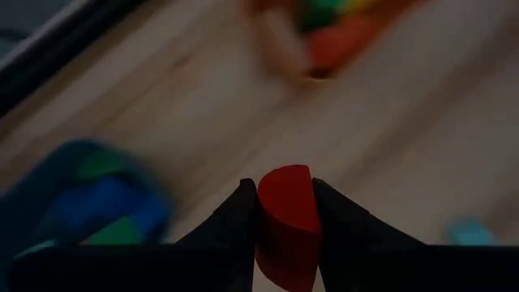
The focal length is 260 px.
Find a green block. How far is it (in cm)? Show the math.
Pixel: (103, 163)
Opposite edges: (79, 169), (121, 158)
Size in pixels = sqrt((121 - 79)^2 + (169 - 158)^2) = 43 px
Real size ≈ 3.3 cm
Distance from the camera = focal length * real size / size in pixels = 260 * 3.3 / 43 = 20.0 cm
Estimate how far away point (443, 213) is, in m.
0.263
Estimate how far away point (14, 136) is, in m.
0.239
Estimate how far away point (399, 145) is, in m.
0.261
